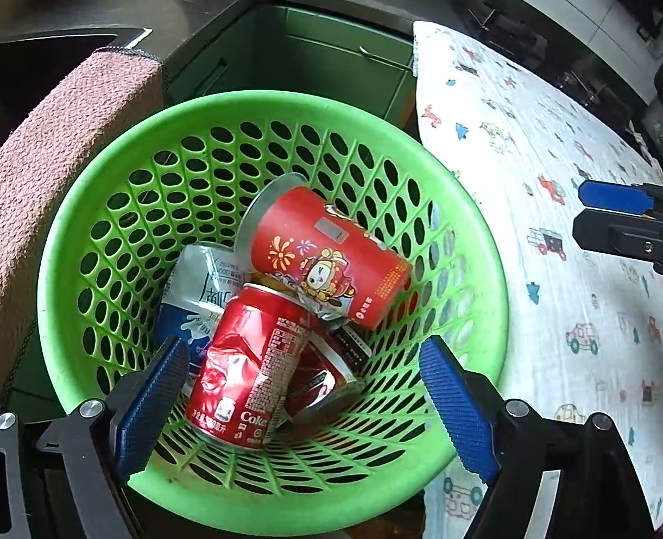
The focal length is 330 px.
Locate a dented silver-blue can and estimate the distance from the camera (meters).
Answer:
(197,295), 0.263 meters

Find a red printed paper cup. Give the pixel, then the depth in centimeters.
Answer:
(323, 257), 22.5 centimeters

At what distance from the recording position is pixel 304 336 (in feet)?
0.741

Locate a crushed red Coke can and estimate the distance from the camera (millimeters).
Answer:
(247, 365), 205 millimeters

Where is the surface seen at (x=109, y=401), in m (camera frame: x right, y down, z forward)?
(-0.058, 0.037, 0.071)

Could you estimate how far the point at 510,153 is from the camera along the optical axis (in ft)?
0.985

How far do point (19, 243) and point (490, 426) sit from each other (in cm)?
25.8

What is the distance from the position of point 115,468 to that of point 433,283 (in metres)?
0.235

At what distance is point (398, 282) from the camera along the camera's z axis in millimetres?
222

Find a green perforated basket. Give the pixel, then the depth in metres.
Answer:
[84,203], 0.150 metres

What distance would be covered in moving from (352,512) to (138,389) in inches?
4.07

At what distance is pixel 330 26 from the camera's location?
1.710 feet

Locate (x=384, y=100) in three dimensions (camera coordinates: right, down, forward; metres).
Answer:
(0.120, -0.364, 0.658)

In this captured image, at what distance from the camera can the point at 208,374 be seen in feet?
0.675

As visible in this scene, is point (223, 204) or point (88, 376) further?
point (223, 204)

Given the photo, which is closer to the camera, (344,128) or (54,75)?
(344,128)

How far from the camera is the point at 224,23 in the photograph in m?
0.368

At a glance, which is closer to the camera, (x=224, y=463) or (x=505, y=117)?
(x=224, y=463)

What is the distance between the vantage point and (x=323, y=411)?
0.252 metres

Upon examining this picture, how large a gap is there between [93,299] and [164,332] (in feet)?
0.310

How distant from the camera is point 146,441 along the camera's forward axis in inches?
2.75
